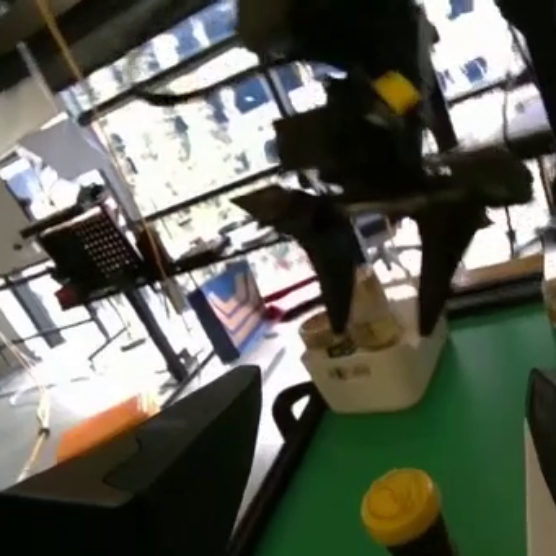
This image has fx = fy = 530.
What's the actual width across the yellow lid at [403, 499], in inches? Somewhere near 1.9 inches.
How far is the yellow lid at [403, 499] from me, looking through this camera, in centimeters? Close to 32.3 centimeters.
